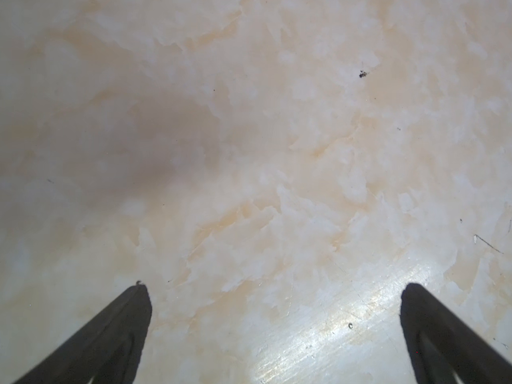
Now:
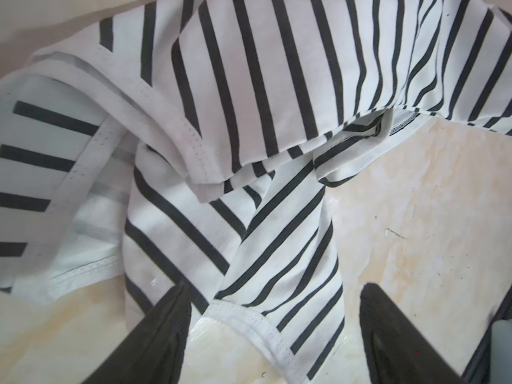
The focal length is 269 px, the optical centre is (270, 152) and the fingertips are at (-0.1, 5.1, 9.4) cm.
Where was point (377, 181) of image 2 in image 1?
[460, 185]
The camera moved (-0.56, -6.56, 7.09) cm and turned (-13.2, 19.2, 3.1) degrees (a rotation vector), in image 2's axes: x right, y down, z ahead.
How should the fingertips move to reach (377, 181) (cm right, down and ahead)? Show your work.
In image 1: (460, 185)
Lens distortion: small
Without the rotation = (460, 185) rotated by (13.2, -19.2, -3.1) degrees = (347, 115)
Shift in y = 115 - 181 = -66 px
Pixels from centre = 115 - 152 = -37 px
Depth = (focal length * move down - pixels from centre * move ahead) / shift = (269 * (-6.56) - (-37) * 7.09) / (-66) = (-1764.64 - (-262.33)) / (-66) = -1502.31 / (-66) = 22.8 cm
Right of the camera ~ 9.1 cm
Down from the camera ~ 2.3 cm
From the fingertips = (right, down, depth) - fingertips = (9.1, 2.3, 22.8) - (-0.1, 5.1, 9.4) = (9.2, -2.8, 13.4) cm
Between the fingers? no
